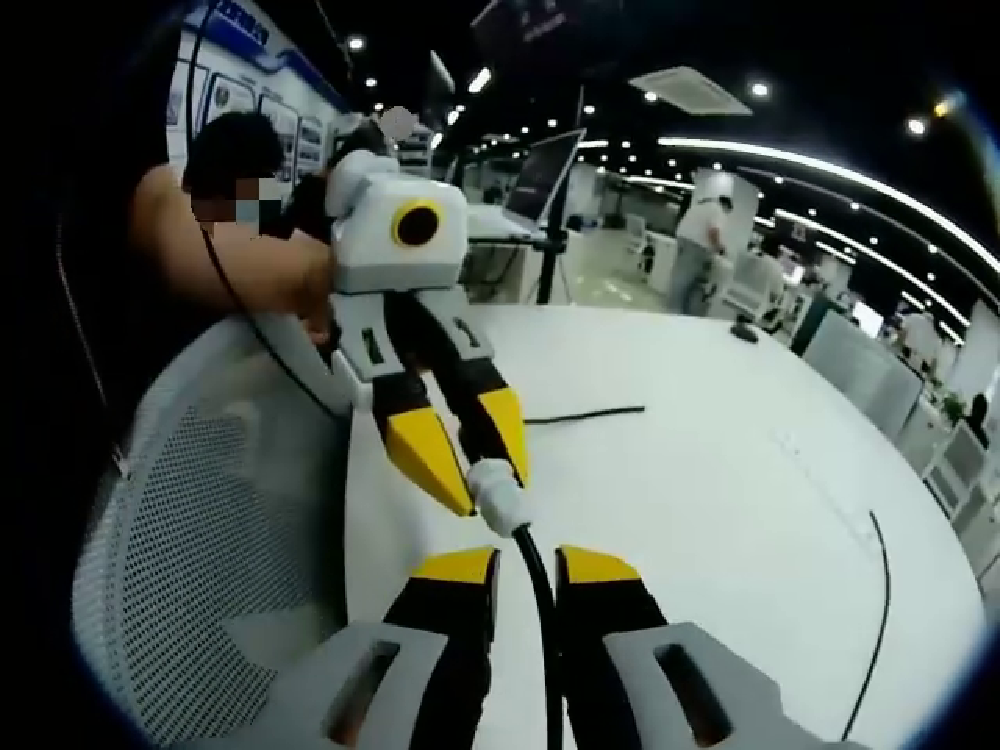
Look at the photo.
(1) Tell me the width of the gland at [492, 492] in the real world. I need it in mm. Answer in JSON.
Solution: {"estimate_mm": 20}
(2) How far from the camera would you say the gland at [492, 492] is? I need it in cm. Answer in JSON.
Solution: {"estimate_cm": 12.5}
